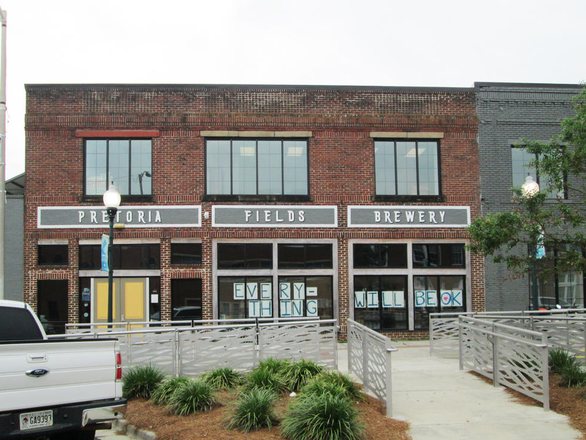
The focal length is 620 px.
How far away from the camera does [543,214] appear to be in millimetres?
11473

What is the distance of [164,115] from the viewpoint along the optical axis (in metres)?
20.4

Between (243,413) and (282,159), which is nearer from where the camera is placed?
(243,413)

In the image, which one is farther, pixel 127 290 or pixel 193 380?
pixel 127 290

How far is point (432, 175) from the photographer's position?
69.3ft

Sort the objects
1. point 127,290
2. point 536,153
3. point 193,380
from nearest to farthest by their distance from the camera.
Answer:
point 193,380
point 536,153
point 127,290

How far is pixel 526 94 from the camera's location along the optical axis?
850 inches

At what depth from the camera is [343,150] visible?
20746 mm

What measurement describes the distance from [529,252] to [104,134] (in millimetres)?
13723

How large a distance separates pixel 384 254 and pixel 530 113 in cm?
719

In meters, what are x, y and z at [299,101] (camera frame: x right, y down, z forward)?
(0.20, -3.99, 20.78)

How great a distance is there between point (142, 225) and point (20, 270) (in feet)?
13.7

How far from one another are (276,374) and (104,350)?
366 cm

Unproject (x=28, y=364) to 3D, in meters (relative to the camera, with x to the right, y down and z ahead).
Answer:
(-2.95, 1.61, 6.90)

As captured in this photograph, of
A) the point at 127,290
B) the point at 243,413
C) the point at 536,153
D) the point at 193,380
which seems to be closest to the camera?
the point at 243,413

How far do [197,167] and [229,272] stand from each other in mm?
3593

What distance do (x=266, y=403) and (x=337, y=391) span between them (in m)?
1.03

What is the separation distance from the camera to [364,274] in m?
20.5

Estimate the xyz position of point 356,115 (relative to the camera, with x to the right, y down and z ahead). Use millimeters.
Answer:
(2156, -3529, 20839)

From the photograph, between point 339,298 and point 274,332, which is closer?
point 274,332

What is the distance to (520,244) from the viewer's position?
821 inches

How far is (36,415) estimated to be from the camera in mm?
6933

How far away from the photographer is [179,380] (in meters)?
10.3
